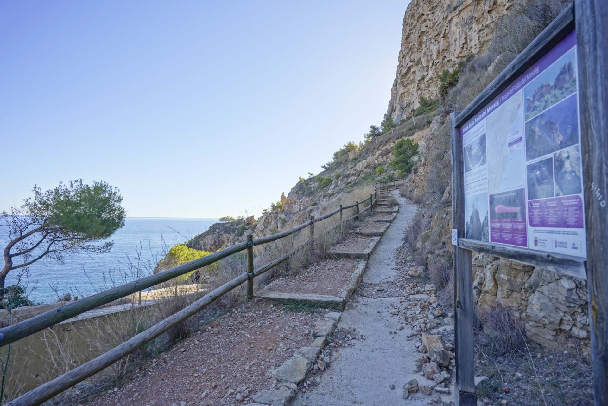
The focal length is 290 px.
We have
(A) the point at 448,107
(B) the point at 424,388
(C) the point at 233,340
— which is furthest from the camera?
(A) the point at 448,107

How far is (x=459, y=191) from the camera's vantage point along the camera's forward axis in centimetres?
207

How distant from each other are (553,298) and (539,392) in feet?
2.35

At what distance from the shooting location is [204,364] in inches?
111

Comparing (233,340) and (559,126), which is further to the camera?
(233,340)

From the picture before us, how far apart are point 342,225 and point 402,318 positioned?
4854 mm

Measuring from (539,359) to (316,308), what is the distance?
7.92ft

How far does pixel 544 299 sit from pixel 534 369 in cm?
55

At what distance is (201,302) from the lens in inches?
135

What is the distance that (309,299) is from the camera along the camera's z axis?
13.4ft

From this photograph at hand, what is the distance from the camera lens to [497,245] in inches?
60.8

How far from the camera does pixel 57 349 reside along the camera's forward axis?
119 inches

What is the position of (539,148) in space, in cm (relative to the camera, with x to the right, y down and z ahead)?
(101, -23, 126)

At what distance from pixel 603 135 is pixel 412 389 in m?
2.20

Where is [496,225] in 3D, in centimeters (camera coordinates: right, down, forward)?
(104, 12, 160)

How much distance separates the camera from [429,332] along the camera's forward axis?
3.29 m

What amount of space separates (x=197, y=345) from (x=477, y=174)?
3.11 m

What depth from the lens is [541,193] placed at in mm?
1249

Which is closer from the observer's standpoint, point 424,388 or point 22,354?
point 424,388

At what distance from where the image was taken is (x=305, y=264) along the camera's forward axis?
5.80 metres

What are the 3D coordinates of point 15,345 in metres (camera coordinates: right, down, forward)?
(-3.98, 1.96, 4.06)

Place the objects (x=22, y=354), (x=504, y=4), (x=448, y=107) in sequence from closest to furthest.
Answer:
(x=22, y=354) → (x=448, y=107) → (x=504, y=4)

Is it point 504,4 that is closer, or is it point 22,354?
point 22,354
